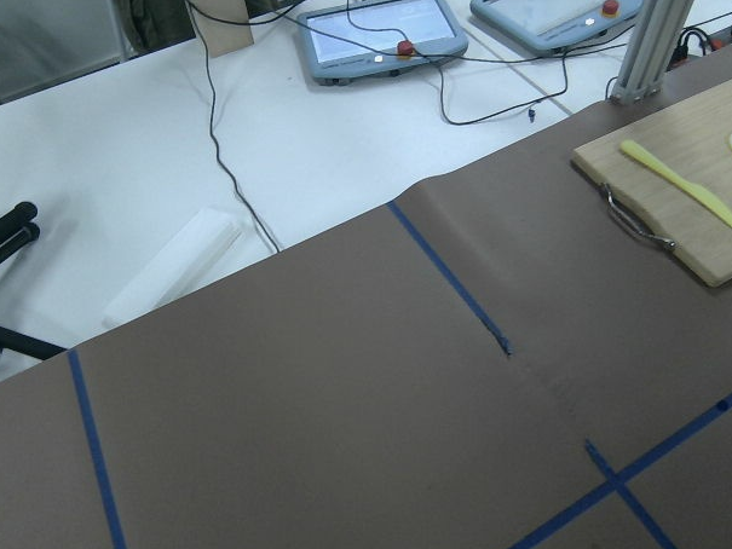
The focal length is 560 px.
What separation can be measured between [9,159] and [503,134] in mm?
910

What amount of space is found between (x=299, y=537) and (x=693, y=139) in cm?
73.2

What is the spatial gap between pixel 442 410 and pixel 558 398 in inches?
4.76

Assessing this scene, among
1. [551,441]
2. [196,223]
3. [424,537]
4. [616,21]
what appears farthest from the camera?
[616,21]

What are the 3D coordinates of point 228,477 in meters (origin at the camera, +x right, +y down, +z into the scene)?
(-0.132, 0.194, 0.541)

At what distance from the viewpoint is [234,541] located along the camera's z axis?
50.4cm

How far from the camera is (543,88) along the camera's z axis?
1064 millimetres

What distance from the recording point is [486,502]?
20.28 inches

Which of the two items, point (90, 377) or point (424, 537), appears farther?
point (90, 377)

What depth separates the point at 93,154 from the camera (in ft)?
3.415

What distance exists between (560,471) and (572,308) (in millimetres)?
195

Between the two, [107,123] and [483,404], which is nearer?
[483,404]

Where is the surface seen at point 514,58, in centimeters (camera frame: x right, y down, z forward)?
(30.3, -44.1, 114.2)

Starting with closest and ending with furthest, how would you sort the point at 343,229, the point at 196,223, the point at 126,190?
1. the point at 343,229
2. the point at 196,223
3. the point at 126,190

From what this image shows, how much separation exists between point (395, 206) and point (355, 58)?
17.88 inches

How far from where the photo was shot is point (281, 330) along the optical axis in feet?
2.126

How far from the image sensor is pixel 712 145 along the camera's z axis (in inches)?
30.54

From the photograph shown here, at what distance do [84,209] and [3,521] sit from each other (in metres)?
0.559

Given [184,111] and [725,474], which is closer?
[725,474]

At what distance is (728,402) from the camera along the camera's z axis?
56.6 cm

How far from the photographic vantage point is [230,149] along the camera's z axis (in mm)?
1029

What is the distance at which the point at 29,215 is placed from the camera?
0.867 meters

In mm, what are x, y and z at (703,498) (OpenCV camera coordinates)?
(308, 205, 508)
